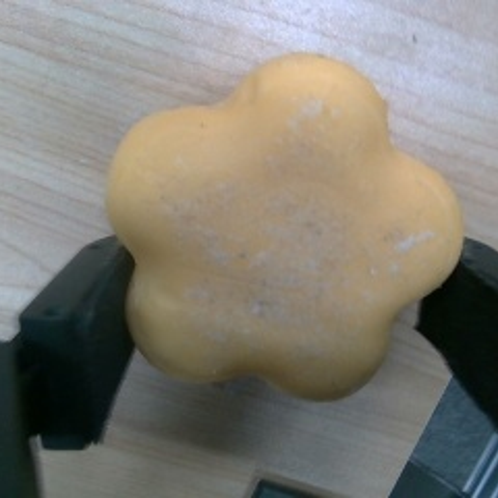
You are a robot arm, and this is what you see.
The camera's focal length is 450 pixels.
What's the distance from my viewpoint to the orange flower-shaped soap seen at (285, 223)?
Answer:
~69 millimetres.
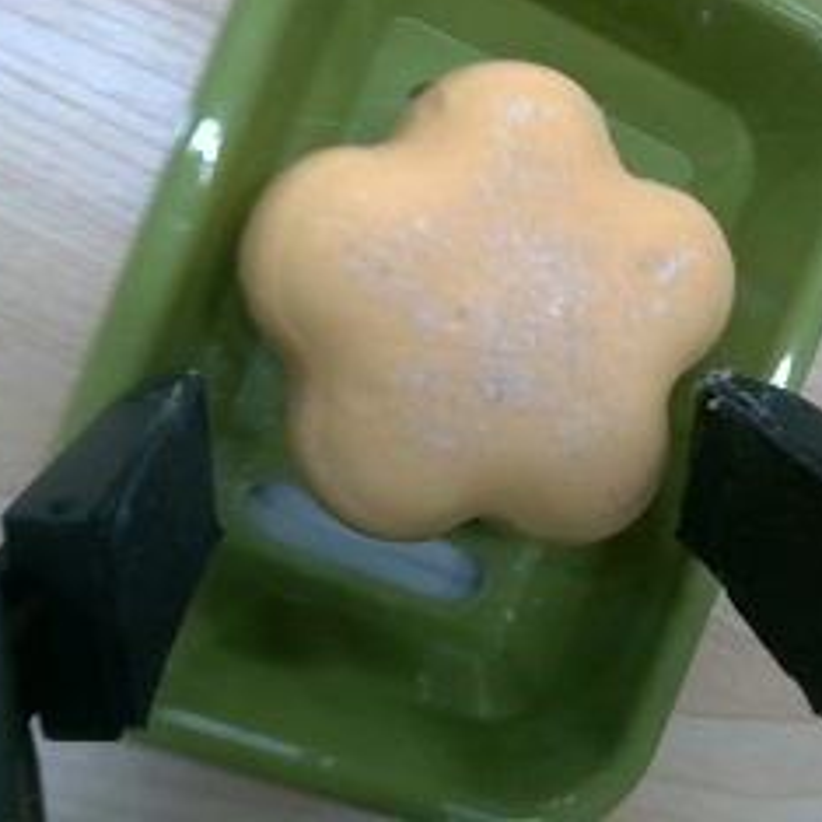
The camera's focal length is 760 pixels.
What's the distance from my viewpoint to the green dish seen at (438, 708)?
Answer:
~119 millimetres.
